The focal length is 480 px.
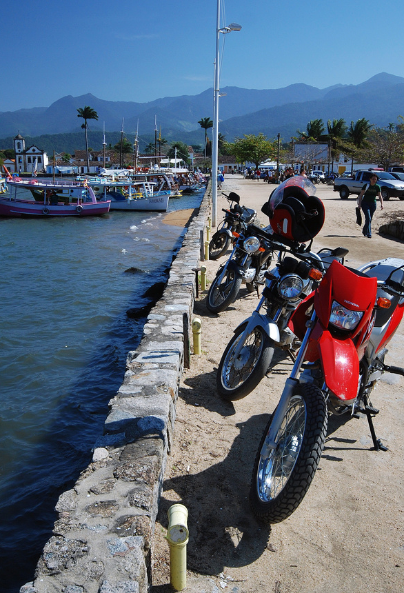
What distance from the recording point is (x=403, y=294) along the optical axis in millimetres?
3541

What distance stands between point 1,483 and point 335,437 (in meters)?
3.09

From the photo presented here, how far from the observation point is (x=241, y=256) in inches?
262

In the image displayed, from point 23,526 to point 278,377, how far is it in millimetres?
2733

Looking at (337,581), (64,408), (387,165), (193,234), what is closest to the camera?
(337,581)

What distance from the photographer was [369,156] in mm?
50937

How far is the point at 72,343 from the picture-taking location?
26.0ft

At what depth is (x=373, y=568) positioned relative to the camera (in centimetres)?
272

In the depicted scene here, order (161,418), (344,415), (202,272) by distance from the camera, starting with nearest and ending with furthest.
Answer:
(161,418) < (344,415) < (202,272)

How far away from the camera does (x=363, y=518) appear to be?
3.09 meters

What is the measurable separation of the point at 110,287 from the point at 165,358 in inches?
304

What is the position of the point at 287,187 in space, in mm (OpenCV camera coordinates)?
(787, -1007, 4474)

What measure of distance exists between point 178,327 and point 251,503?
261cm

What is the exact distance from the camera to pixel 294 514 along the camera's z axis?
314cm

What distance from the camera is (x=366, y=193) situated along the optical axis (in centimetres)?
1340

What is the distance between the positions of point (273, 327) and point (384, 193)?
22.6 meters

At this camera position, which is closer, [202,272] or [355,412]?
[355,412]

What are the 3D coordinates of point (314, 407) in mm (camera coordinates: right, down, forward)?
(610, 598, 2638)

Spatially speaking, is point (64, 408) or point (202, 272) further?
point (202, 272)

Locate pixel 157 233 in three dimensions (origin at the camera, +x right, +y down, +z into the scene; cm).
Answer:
(-224, -318, 2416)

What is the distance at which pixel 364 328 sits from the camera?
312cm

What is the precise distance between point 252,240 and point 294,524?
12.7 ft

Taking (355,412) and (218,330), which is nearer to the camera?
(355,412)
